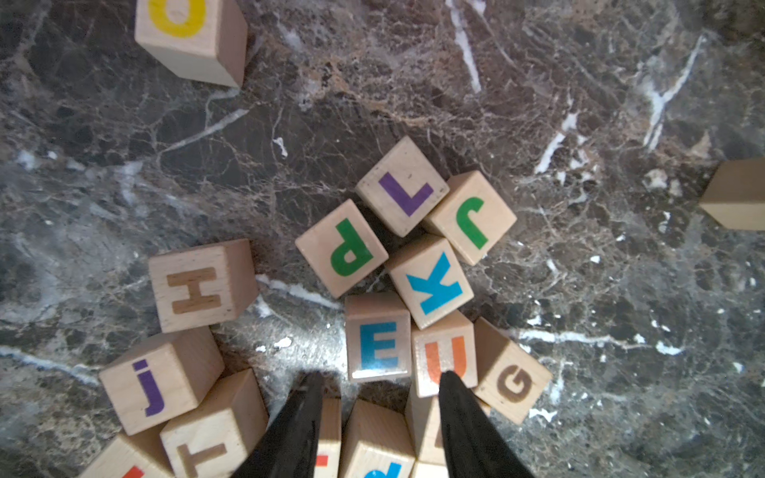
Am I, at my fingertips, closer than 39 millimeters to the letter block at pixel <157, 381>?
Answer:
nope
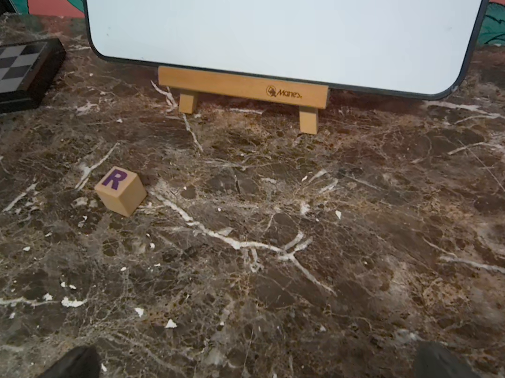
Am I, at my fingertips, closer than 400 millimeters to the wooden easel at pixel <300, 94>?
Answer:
yep
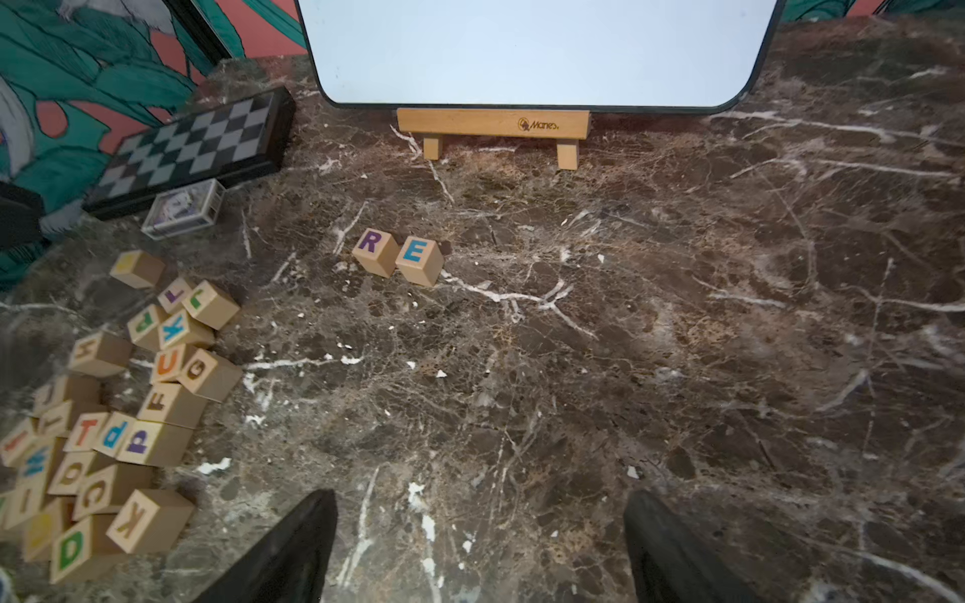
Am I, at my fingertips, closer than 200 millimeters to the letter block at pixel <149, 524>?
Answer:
nope
